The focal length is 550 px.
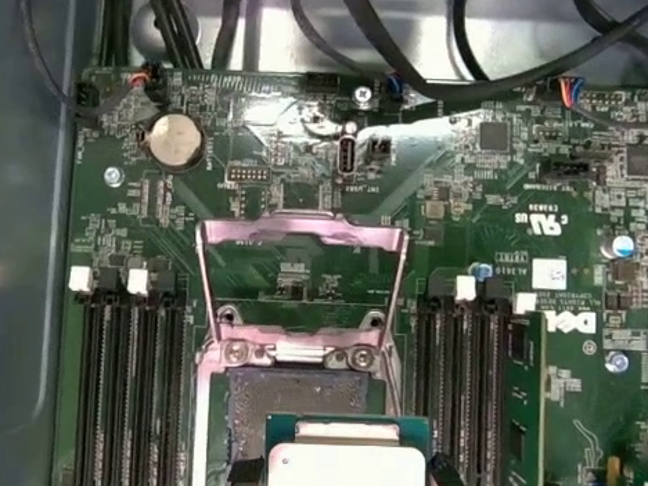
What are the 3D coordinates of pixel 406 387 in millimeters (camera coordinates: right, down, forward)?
(31, 54, 204)

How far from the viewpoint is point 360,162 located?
213 mm

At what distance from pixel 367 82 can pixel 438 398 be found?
0.12m

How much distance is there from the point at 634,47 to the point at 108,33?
214mm

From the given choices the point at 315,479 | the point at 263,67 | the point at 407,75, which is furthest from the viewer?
the point at 263,67

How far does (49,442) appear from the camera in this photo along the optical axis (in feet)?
0.65

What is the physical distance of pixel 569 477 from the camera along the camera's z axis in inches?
8.09

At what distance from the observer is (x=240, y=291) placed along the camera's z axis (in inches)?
8.17

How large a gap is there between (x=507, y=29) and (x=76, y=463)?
0.794 ft

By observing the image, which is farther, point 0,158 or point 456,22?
point 456,22

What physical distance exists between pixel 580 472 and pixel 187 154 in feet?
0.62

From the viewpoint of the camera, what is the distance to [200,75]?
0.706 feet

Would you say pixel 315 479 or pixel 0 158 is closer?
pixel 315 479

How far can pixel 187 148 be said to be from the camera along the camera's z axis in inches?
8.10

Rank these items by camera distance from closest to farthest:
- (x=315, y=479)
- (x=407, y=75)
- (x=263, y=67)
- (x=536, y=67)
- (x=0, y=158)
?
1. (x=315, y=479)
2. (x=0, y=158)
3. (x=407, y=75)
4. (x=536, y=67)
5. (x=263, y=67)

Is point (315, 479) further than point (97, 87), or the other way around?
point (97, 87)

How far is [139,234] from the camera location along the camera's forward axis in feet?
0.68

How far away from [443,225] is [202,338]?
0.332 ft

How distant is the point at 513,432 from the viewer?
0.19m

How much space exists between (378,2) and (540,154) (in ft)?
0.30

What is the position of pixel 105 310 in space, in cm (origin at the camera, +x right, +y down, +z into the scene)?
(-8.1, 2.5, 20.2)

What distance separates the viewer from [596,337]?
210 millimetres

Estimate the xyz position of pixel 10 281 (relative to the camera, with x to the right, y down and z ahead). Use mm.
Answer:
(-100, 12, 172)
